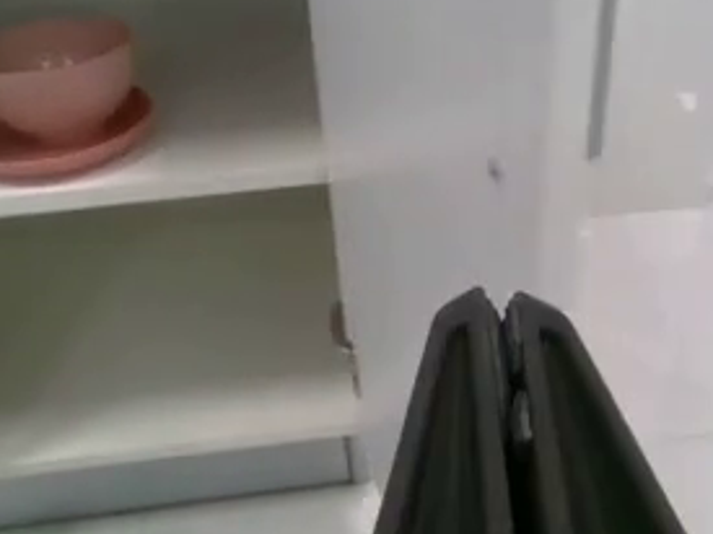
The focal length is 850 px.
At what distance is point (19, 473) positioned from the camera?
85.0 centimetres

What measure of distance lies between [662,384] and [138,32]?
72.0 centimetres

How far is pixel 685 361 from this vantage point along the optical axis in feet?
3.391

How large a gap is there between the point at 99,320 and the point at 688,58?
0.940m

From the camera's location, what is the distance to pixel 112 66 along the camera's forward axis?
72.9 cm

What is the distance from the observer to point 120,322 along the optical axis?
98.8cm

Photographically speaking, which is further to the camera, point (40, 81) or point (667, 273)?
point (667, 273)

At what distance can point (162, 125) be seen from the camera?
77.0 centimetres

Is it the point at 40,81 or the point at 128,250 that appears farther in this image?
the point at 128,250

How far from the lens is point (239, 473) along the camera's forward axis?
907mm

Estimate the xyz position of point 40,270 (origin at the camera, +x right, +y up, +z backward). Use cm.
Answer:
(-37.2, -1.0, -106.9)

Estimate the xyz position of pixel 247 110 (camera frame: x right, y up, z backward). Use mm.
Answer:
(-90, 133, -776)

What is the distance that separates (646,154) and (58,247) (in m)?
0.893

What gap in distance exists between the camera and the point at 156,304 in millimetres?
1002

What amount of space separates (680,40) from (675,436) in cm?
65.4

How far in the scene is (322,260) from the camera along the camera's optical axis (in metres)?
1.010

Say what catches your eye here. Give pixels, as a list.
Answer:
- cabinet door (447, 86)
- bowl (47, 68)

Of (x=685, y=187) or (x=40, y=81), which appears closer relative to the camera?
(x=40, y=81)
